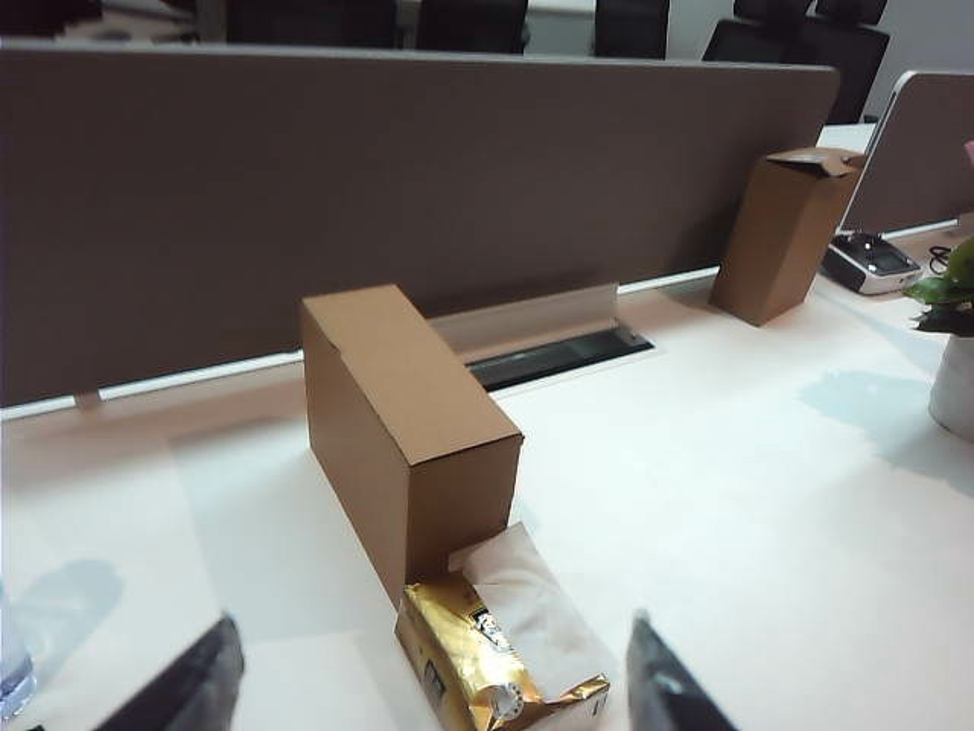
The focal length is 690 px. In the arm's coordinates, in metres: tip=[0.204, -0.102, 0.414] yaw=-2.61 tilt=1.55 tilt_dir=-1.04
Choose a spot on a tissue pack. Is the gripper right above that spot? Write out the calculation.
Tissue pack: pixel (496, 648)
Going straight down, the gripper lands: below the picture
Offset right in the picture ≈ 0.029 m
Offset up in the picture ≈ 0.253 m
Picture right, in the arm's axes = (cos(yaw), sin(yaw)) = (cos(-2.61), sin(-2.61)) = (-0.862, -0.507)
Picture up, in the arm's axes = (-sin(yaw), cos(yaw)) = (0.507, -0.862)
Move = offset right * picture right + offset up * picture up = 0.029 * (-0.862, -0.507) + 0.253 * (0.507, -0.862) = (0.103, -0.233) m
New position = tip + move = (0.204, -0.102) + (0.103, -0.233) = (0.307, -0.335) m
Length of the move = sqrt(0.103^2 + (-0.233)^2) = 0.255 m
Lined up (within 0.02 m)? 0.255 >= 0.02, so no
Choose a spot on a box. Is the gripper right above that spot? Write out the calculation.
Box: pixel (405, 428)
Going straight down, the gripper lands: below the picture
Offset right in the picture ≈ -0.045 m
Offset up in the picture ≈ 0.336 m
Picture right, in the arm's axes = (cos(yaw), sin(yaw)) = (cos(-2.61), sin(-2.61)) = (-0.862, -0.507)
Picture up, in the arm's axes = (-sin(yaw), cos(yaw)) = (0.507, -0.862)
Move = offset right * picture right + offset up * picture up = -0.045 * (-0.862, -0.507) + 0.336 * (0.507, -0.862) = (0.209, -0.267) m
New position = tip + move = (0.204, -0.102) + (0.209, -0.267) = (0.413, -0.369) m
Length of the move = sqrt(0.209^2 + (-0.267)^2) = 0.339 m
Lined up (within 0.02 m)? 0.339 >= 0.02, so no
